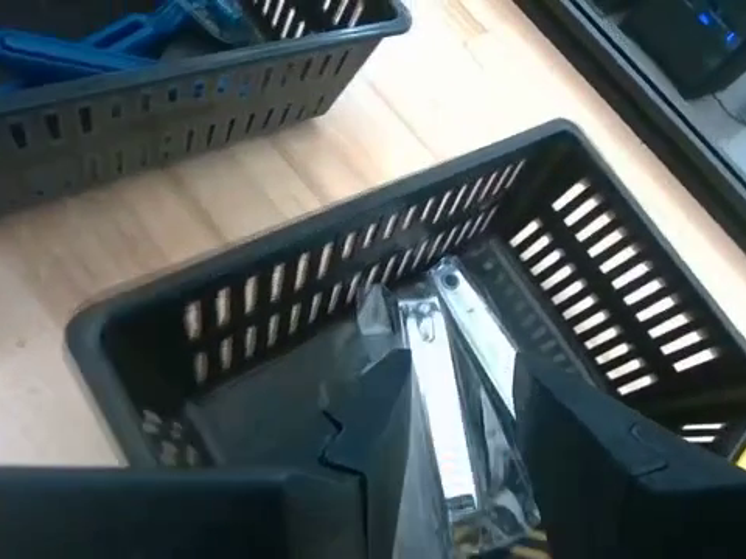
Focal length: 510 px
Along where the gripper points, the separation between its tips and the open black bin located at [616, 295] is 71 millimeters.
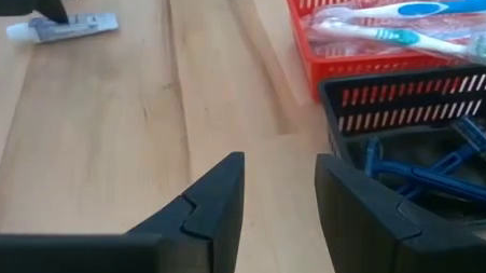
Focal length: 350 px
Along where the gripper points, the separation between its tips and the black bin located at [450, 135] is 145 millimeters.
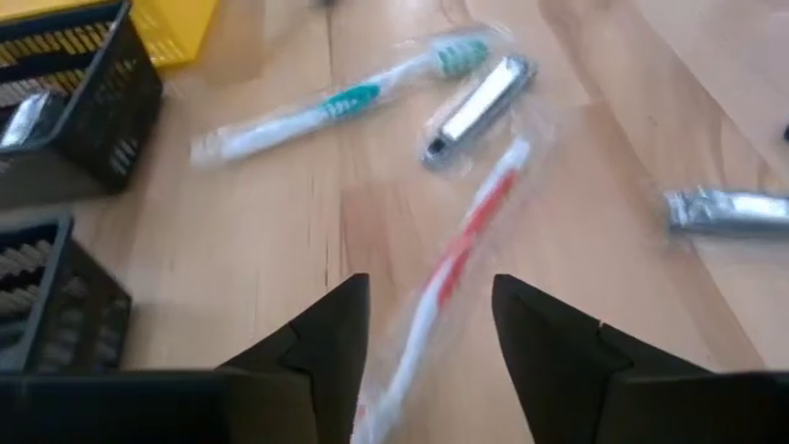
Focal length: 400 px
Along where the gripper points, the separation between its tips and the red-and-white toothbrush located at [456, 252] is 61 millimeters.
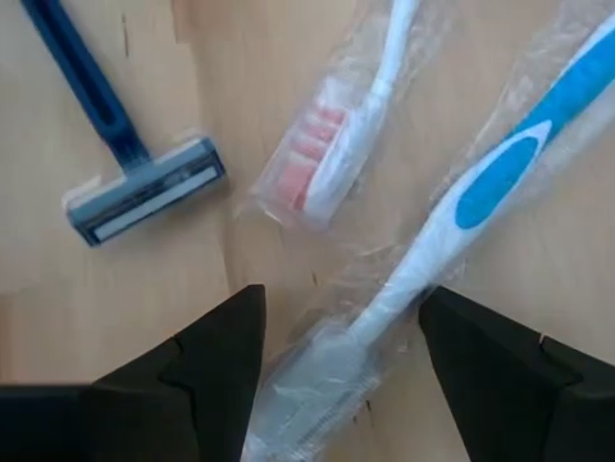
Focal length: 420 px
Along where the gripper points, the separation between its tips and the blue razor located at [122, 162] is 16 millimeters.
